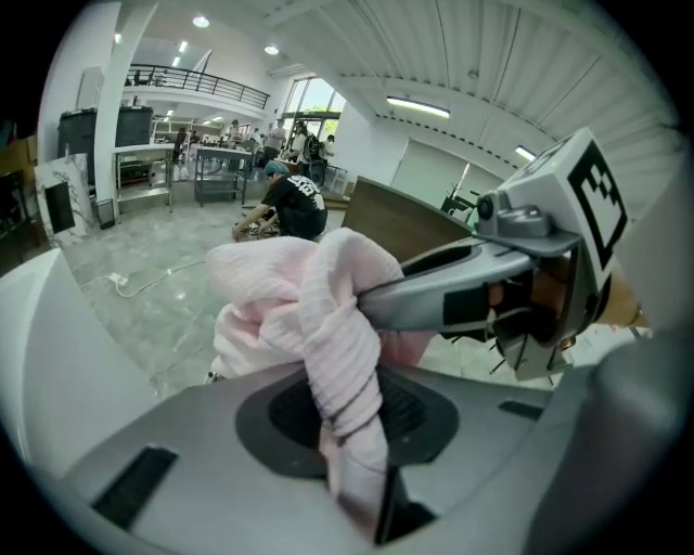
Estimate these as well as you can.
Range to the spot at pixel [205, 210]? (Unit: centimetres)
156
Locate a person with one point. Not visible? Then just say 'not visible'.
[291, 205]
